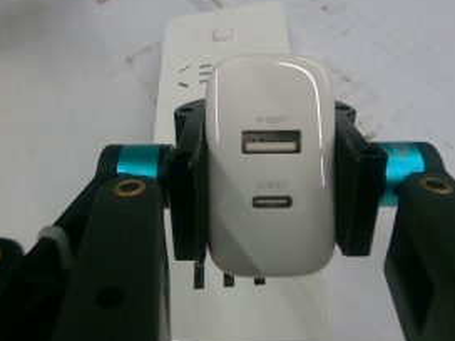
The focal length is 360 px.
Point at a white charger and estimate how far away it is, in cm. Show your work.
Position in the image: (268, 94)
Edges: (270, 55), (270, 276)
Apparent size = 276 - 55 = 221 px
Physical size ≈ 5.9 cm
Distance = focal length * physical size / apparent size = 360 * 5.9 / 221 = 9.6 cm
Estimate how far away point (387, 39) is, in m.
0.260
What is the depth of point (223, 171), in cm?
9.7
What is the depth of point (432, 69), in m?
0.241
